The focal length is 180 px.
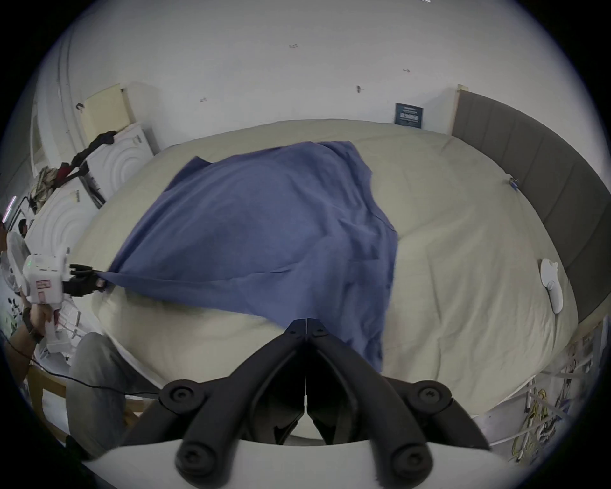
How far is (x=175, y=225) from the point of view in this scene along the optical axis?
1.090 ft

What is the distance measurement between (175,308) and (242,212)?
0.21m

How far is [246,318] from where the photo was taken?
208 mm

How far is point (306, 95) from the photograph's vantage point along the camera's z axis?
2.601 ft

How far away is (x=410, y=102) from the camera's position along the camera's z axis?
704 mm

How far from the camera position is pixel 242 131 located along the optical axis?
829 mm

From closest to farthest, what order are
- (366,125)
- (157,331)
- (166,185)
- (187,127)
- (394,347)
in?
1. (394,347)
2. (157,331)
3. (166,185)
4. (366,125)
5. (187,127)

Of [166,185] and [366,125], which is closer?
[166,185]

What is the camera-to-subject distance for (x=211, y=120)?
93.4 cm

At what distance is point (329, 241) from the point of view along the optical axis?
0.26m

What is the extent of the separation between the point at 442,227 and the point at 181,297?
0.46 m

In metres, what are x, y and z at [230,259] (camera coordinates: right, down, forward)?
(-0.119, 0.022, 0.269)

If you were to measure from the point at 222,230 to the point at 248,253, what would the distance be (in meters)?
0.08

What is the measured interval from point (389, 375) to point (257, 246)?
25.2cm

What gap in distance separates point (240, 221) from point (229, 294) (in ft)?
0.47

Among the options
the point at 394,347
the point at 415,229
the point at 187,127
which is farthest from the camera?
the point at 187,127

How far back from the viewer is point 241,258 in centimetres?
26.8

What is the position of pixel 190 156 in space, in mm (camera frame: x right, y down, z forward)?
(-541, -417, 671)

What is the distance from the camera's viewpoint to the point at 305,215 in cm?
30.6

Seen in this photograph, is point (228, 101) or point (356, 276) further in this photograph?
point (228, 101)

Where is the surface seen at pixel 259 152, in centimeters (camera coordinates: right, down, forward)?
(-13.1, -26.6, 46.5)

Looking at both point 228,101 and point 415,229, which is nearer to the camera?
point 415,229

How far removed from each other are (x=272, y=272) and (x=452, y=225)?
33.6 centimetres
